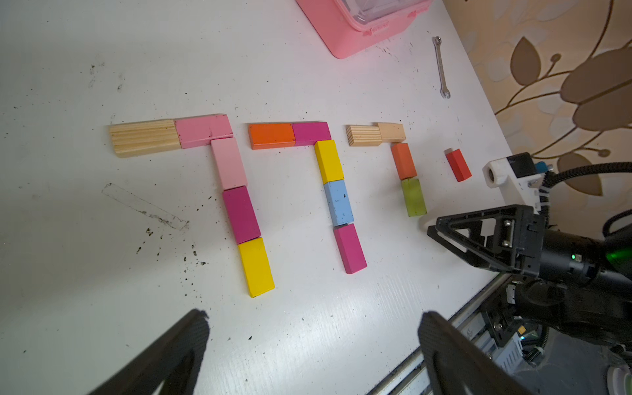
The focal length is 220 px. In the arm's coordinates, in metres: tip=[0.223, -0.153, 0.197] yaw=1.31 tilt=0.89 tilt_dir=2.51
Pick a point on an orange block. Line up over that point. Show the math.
Orange block: pixel (403, 160)
Spot straight below the gripper: (251, 295)
Offset right in the picture ~ 0.244 m
Offset up in the picture ~ 0.202 m
Picture right, in the arm's axes = (cos(yaw), sin(yaw)) = (cos(1.31), sin(1.31)) = (0.258, 0.966)
Picture up, in the arm's axes = (-sin(yaw), cos(yaw)) = (-0.966, 0.258)
Move = offset right * picture right + offset up * picture up = 0.244 * (0.258, 0.966) + 0.202 * (-0.966, 0.258) = (-0.132, 0.288) m
Target = tip + move = (0.223, -0.153) + (-0.132, 0.288) = (0.091, 0.135) m
Distance to move = sqrt((-0.132)**2 + 0.288**2) = 0.317 m
Lined up to begin with (within 0.02 m)? 0.317 >= 0.02, so no
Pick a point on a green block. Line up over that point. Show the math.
Green block: pixel (413, 197)
Spot straight below the gripper: (251, 295)
Offset right in the picture ~ 0.264 m
Offset up in the picture ~ 0.142 m
Picture right, in the arm's axes = (cos(yaw), sin(yaw)) = (cos(1.31), sin(1.31)) = (0.258, 0.966)
Picture up, in the arm's axes = (-sin(yaw), cos(yaw)) = (-0.966, 0.258)
Move = offset right * picture right + offset up * picture up = 0.264 * (0.258, 0.966) + 0.142 * (-0.966, 0.258) = (-0.069, 0.292) m
Target = tip + move = (0.223, -0.153) + (-0.069, 0.292) = (0.154, 0.139) m
Distance to move = sqrt((-0.069)**2 + 0.292**2) = 0.300 m
Lined up to begin with (within 0.02 m)? 0.300 >= 0.02, so no
